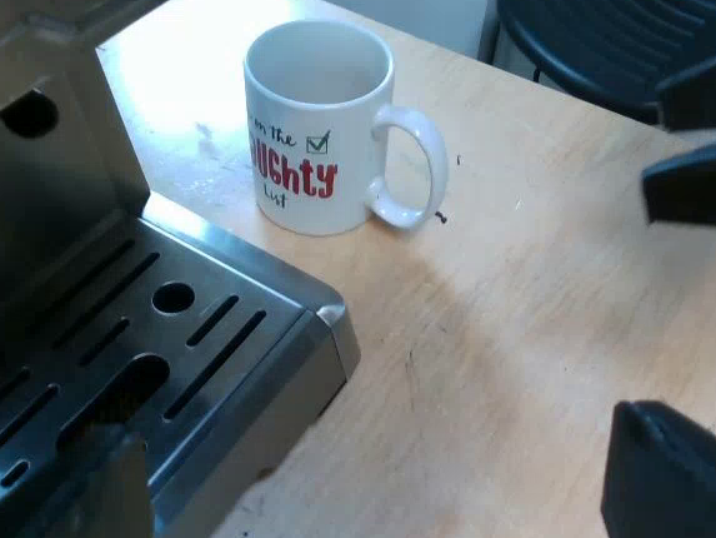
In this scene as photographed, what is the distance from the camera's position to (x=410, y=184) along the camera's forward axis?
485mm

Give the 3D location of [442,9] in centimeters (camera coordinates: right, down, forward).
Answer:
(14.9, -45.3, 135.6)

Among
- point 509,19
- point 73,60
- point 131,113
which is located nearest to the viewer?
point 73,60

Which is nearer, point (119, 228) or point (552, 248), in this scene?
point (119, 228)

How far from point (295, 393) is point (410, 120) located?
0.512ft

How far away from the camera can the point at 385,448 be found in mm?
360

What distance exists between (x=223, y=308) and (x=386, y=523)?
121mm

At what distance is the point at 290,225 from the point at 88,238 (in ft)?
0.409

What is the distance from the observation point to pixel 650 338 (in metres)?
0.413

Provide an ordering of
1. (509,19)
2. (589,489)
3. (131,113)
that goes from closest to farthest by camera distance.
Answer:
(589,489)
(131,113)
(509,19)

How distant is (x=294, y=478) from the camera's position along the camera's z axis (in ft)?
1.139

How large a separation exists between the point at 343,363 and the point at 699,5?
903mm

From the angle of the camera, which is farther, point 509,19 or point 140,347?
point 509,19

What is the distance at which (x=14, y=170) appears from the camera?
30.8 cm

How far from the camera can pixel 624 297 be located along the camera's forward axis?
432mm

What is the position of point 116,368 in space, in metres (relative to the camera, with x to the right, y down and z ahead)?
(-0.101, 0.042, 0.316)

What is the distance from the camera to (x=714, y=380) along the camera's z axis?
39.6cm

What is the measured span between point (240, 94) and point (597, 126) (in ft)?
0.817

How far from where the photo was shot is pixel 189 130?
50.6 centimetres

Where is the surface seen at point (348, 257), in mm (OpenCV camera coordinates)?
(-6, -7, 441)

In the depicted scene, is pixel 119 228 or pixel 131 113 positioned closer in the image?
pixel 119 228

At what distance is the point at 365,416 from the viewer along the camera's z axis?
1.218 ft

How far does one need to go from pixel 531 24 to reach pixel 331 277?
67.6cm
